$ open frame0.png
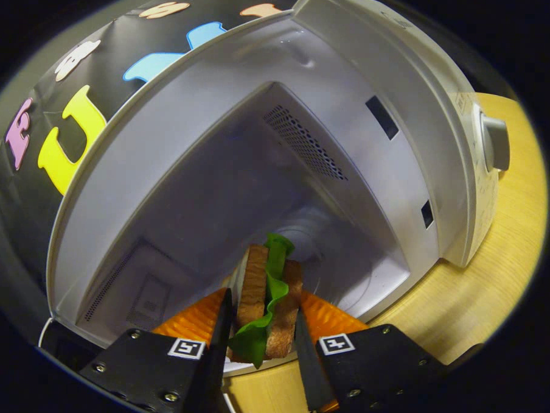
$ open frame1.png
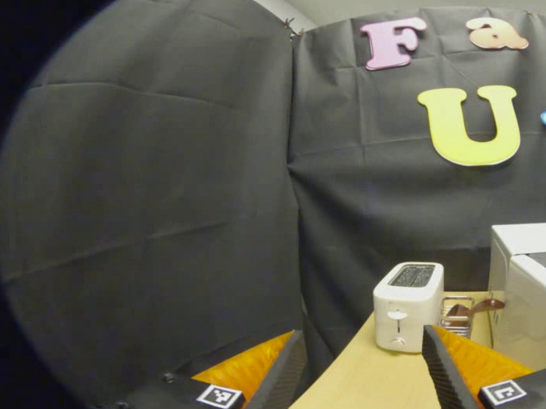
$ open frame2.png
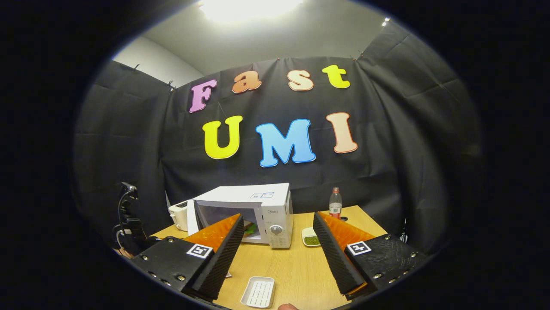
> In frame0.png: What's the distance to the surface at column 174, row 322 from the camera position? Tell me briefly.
Around 78 mm.
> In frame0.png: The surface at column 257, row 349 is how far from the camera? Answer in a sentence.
The depth is 83 mm.
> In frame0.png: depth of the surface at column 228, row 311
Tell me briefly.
Estimated at 104 mm.
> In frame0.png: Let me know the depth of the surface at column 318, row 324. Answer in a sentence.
It's roughly 86 mm from the lens.
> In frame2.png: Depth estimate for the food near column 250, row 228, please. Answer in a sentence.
I'd say 517 mm.
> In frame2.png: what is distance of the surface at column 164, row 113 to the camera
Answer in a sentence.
I'd estimate 917 mm.
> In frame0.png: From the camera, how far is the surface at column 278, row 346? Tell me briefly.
86 mm from the camera.
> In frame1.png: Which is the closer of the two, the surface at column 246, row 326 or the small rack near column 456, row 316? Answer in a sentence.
That would be the small rack near column 456, row 316.
